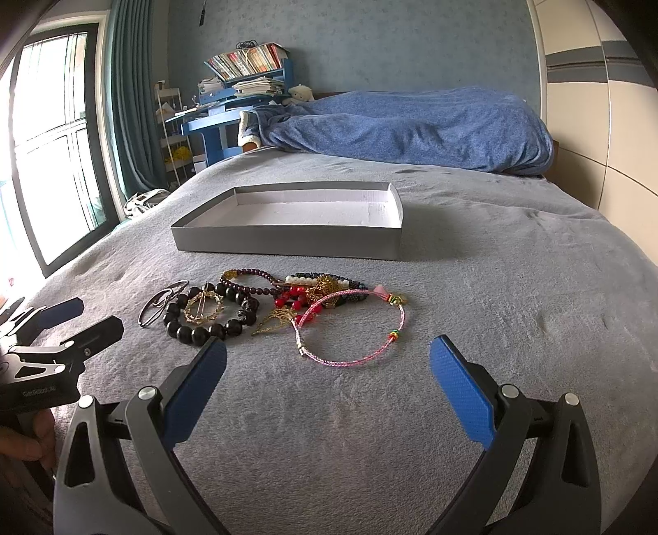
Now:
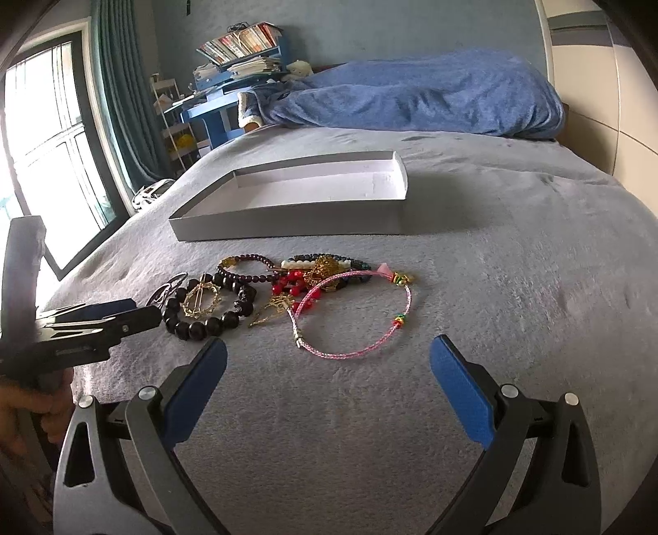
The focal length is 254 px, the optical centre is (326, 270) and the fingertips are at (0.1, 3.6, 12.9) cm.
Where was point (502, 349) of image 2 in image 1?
[487, 361]
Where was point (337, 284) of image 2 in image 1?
[336, 301]
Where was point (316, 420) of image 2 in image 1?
[320, 421]
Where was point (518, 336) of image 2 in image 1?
[501, 351]
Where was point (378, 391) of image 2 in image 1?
[377, 396]
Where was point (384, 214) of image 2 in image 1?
[381, 240]
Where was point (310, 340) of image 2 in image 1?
[313, 349]
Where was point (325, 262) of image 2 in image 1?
[326, 280]
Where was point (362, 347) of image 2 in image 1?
[361, 357]
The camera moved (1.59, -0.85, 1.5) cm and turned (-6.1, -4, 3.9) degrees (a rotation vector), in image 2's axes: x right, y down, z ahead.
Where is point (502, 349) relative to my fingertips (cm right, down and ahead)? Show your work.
Match in image 1: (487, 361)
Lens distortion: too large to triangulate
Depth by eye ≈ 12.4 cm
Right of the camera ≈ 11.0 cm
Down from the camera ≈ 4.9 cm
Offset = (right, down, depth) - fingertips = (11.0, 4.9, 12.4) - (0.1, 3.6, 12.9) = (10.9, 1.3, -0.5) cm
Between the fingers? no
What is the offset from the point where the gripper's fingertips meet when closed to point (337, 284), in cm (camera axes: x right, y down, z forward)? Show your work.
Match in image 1: (336, 301)
Lens distortion: small
With the camera's turn undone = (336, 301) rotated by (6.1, 4, -3.9) degrees = (355, 273)
Shift in x = 355 - 337 = 18 px
Pixels from centre = 355 - 326 = 29 px
Depth = (focal length · move right - pixels from centre · move ahead) / shift = (254 · 1.59 - 29 · 1.5) / 18 = (403.86 - 43.5) / 18 = 360.36 / 18 = 20.0 cm
Right of the camera = (x - centre x) · depth / focal length = (337 - 326) · 20.0 / 254 = 0.9 cm
Down from the camera = (y - centre y) · depth / focal length = (284 - 270) · 20.0 / 254 = 1.1 cm
Offset = (right, down, depth) - fingertips = (0.9, 1.1, 20.0) - (0.1, 3.6, 12.9) = (0.8, -2.5, 7.1) cm
Between the fingers? no
